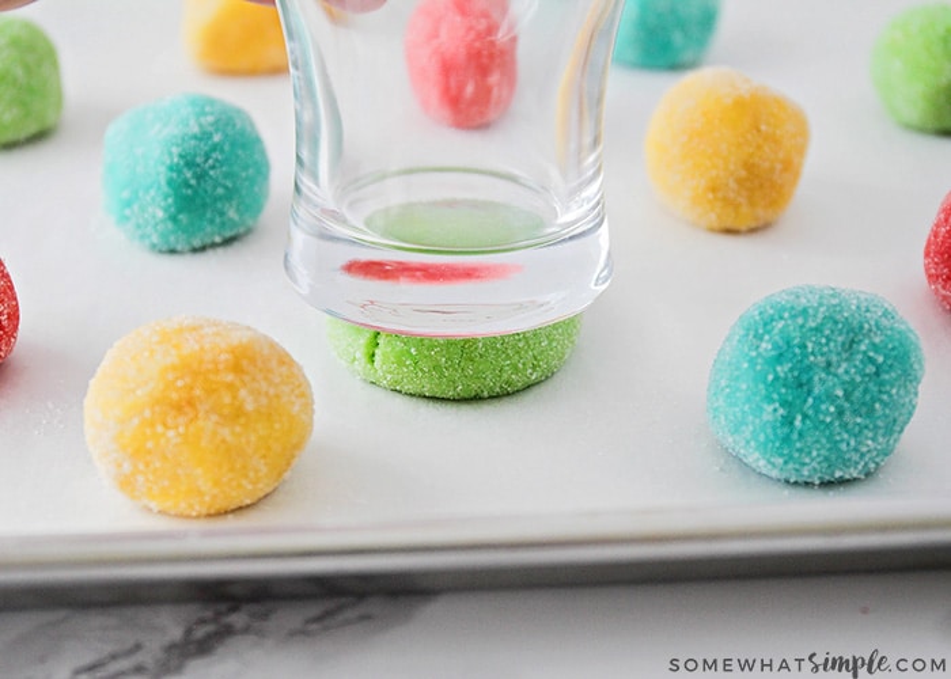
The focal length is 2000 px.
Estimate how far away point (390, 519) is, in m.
0.314
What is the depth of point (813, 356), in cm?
31.9
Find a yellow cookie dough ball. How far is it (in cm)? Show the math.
Location: (197, 414)
Endpoints: (86, 420), (311, 409)
Span in pixels = √((311 - 86)² + (420 - 409)²) = 225 px
Actual span ≈ 3.5 cm
Depth = focal length × actual span / span in pixels = 2000 × 3.5 / 225 = 31.1 cm
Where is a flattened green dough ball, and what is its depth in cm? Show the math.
Location: (455, 359)
Endpoints: (341, 359), (567, 359)
Span in pixels = 567 - 341 = 226 px
Actual span ≈ 3.9 cm
Depth = focal length × actual span / span in pixels = 2000 × 3.9 / 226 = 34.5 cm
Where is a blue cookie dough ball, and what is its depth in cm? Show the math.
Location: (815, 383)
Endpoints: (712, 427), (919, 342)
Span in pixels = √((919 - 712)² + (427 - 342)²) = 224 px
Actual span ≈ 3.6 cm
Depth = focal length × actual span / span in pixels = 2000 × 3.6 / 224 = 32.1 cm
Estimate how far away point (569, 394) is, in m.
0.351
